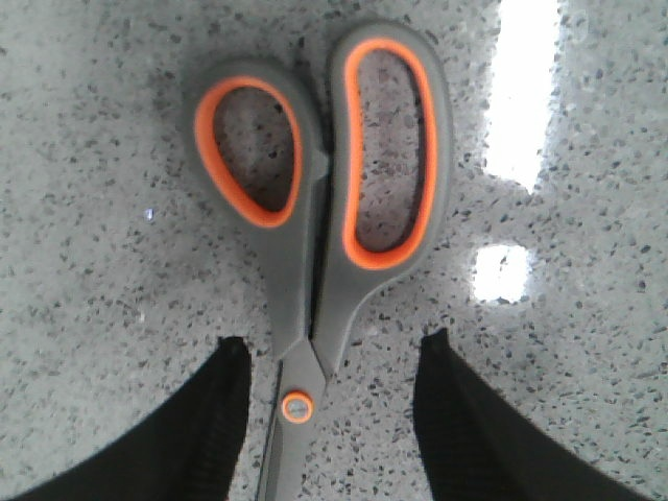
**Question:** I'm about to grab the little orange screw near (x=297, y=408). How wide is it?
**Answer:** 1.1 cm.

